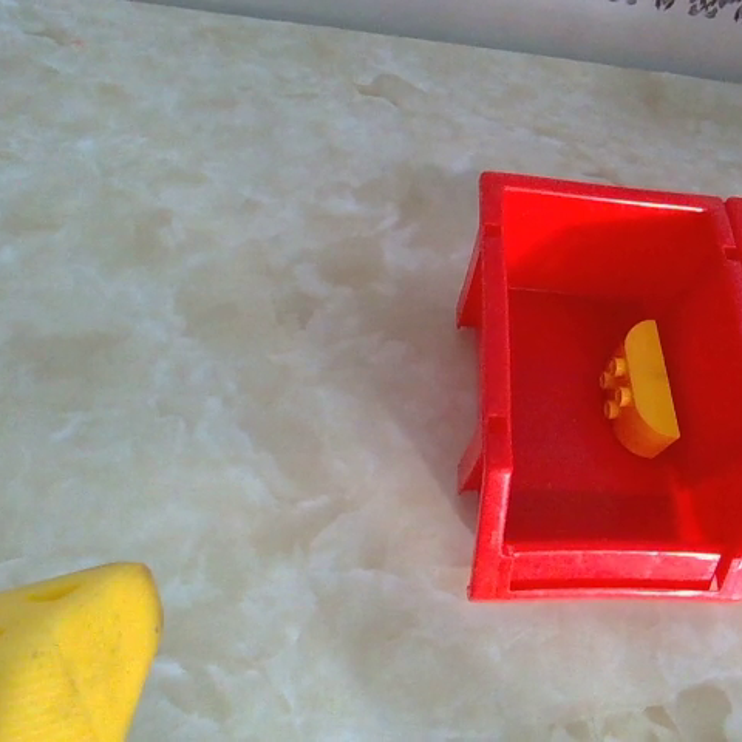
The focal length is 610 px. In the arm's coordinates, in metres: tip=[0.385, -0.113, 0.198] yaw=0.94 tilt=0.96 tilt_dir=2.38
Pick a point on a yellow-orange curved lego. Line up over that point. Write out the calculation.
Yellow-orange curved lego: pixel (642, 390)
Going straight down, the gripper lands at: (378, 663)
Gap right in the picture ≈ 0.114 m
Gap up in the picture ≈ 0.118 m
Picture right, in the arm's axes = (cos(yaw), sin(yaw)) = (cos(0.94), sin(0.94)) = (0.590, 0.808)
Picture up, in the arm's axes = (-sin(yaw), cos(yaw)) = (-0.808, 0.590)
Move = gap right · picture right + gap up · picture up = 0.114 · (0.590, 0.808) + 0.118 · (-0.808, 0.590) = (-0.028, 0.162) m
Target = tip + move = (0.385, -0.113) + (-0.028, 0.162) = (0.357, 0.049) m
Distance to move = √((-0.028)² + 0.162²) = 0.164 m
Already lined up (within 0.02 m)? 0.164 ≥ 0.02, so no
